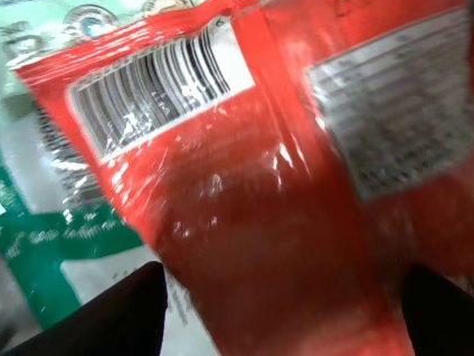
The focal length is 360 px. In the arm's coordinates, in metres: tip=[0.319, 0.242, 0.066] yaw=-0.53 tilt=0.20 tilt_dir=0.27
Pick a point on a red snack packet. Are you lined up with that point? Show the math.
Red snack packet: at (263, 119)
Spot straight below the gripper: (279, 283)
Offset right in the image ≈ -0.004 m
Offset up in the image ≈ 0.043 m
Image right, in the arm's axes = (cos(yaw), sin(yaw)) = (cos(-0.53), sin(-0.53)) = (0.863, -0.506)
Image up, in the arm's axes = (-sin(yaw), cos(yaw)) = (0.506, 0.863)
Move = offset right × image right + offset up × image up = -0.004 × (0.863, -0.506) + 0.043 × (0.506, 0.863) = (0.018, 0.039) m
New position = tip + move = (0.319, 0.242) + (0.018, 0.039) = (0.337, 0.281) m
Length of the move = √(0.018² + 0.039²) = 0.043 m
Lined up (within 0.02 m)? 0.043 ≥ 0.02, so no
